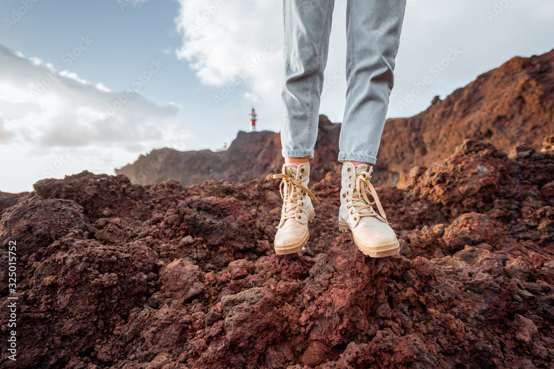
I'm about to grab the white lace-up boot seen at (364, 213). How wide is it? 12.1 centimeters
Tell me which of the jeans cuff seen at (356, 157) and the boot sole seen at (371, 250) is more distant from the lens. The jeans cuff
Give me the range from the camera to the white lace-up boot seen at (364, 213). 77.5 centimeters
